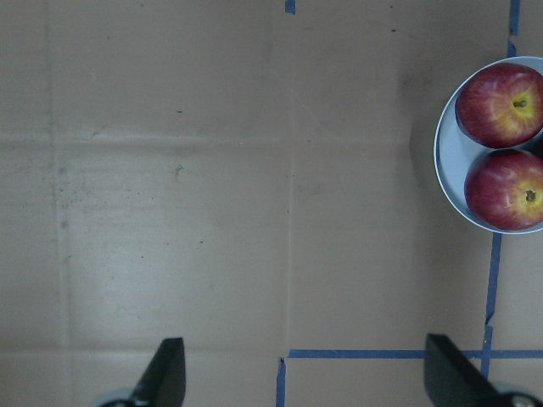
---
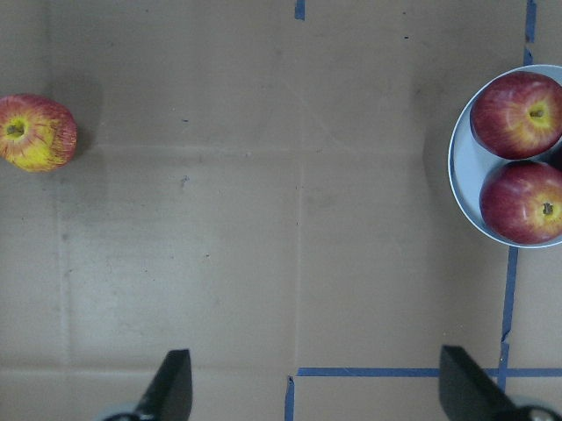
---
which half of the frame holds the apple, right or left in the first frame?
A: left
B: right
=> B: right
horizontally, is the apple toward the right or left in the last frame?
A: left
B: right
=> A: left
